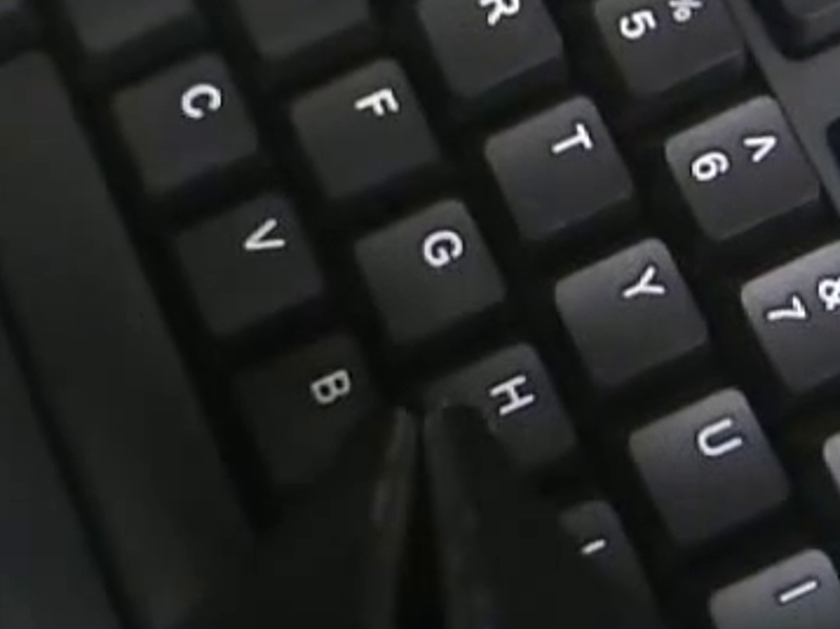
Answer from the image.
> Where does the keyboard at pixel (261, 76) sit laterally compared with the fingertips, in inches? Answer in a sentence.
To be in line with the keyboard, the fingertips should slide 0.7 in left.
> Determine if the end effector, advanced 3 in along its pointing direction, would still be short of the keyboard. Return a boolean.
False
